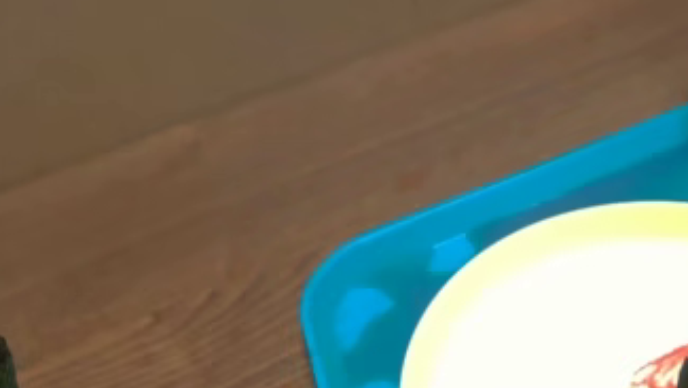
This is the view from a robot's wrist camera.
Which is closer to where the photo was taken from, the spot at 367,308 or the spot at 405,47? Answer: The spot at 367,308.
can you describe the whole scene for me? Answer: a blue tray with a rounded corner sits on a brown wood-grain surface, running off the right and bottom of the view. on it is a round plate that looks white in the middle with a pale yellow rim, and a bit of something red and white shows at the lower right. the upper left is a plain brownish area, and small dark bits show at the bottom corners.
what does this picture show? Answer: a pale plate sitting on a blue tray on a brown wooden surface, with something red and white just peeking in at the lower right.
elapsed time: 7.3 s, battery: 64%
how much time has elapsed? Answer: 7.3 seconds have elapsed.
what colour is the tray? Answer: bright blue
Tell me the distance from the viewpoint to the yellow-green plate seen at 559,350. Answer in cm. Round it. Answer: ~29 cm.
